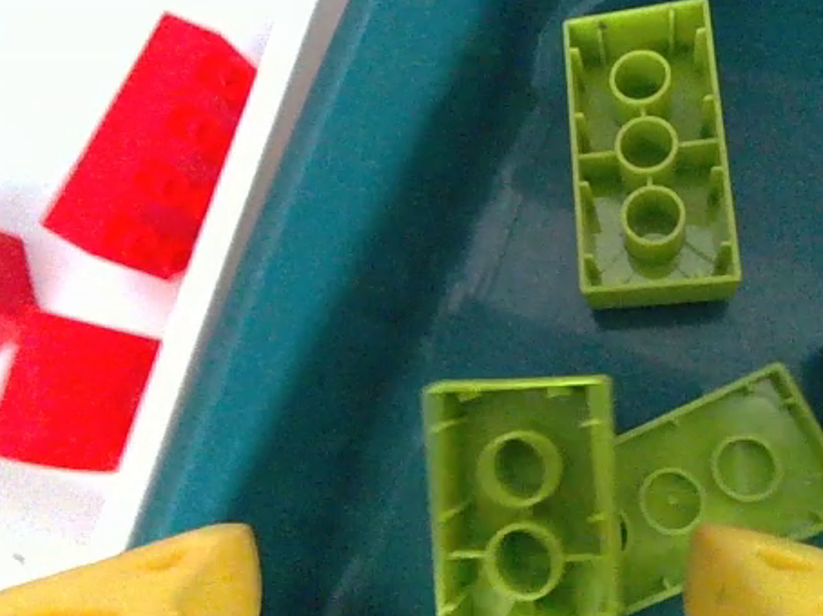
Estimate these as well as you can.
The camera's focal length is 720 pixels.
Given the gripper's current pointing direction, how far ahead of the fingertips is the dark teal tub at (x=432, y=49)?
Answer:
Approx. 3.4 in.
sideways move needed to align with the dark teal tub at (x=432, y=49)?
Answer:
Left by 0.3 in.
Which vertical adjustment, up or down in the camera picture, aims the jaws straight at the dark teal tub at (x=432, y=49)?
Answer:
Up.
